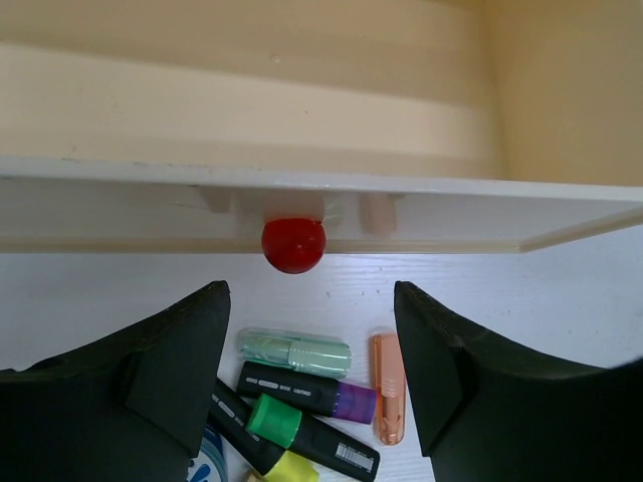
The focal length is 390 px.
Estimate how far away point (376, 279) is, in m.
0.334
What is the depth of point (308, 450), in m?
0.274
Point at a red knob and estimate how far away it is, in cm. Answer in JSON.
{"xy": [293, 243], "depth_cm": 11.0}
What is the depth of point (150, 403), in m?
0.083
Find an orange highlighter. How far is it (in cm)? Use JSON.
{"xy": [389, 367], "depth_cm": 30.8}
